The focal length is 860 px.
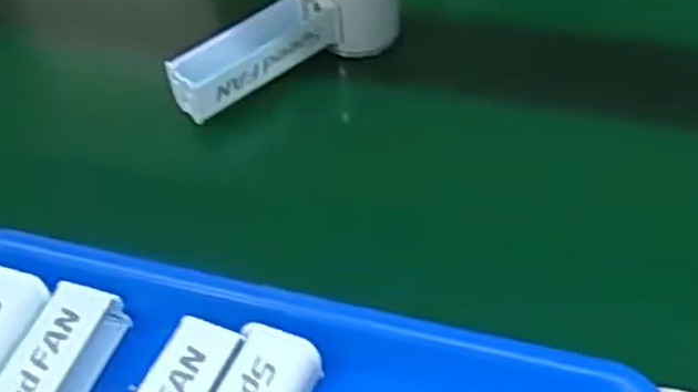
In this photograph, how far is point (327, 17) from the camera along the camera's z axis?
499 mm

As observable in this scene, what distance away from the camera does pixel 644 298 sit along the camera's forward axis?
22.42 inches

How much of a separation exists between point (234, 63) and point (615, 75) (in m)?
0.261

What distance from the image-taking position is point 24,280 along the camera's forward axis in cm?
39.6

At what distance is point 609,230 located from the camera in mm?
582

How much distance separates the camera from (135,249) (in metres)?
0.910

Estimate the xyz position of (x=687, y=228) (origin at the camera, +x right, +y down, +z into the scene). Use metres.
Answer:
(0.225, 0.022, 0.559)

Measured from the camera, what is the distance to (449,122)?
58.3cm

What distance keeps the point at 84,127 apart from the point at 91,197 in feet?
0.225

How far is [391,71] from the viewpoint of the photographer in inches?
21.70

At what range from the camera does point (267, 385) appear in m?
0.354

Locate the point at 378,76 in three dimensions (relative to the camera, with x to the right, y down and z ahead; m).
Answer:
(0.019, -0.076, 0.550)

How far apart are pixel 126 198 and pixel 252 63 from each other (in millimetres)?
456

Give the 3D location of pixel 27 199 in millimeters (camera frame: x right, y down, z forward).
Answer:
(-292, 3, 799)

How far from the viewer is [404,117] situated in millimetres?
576
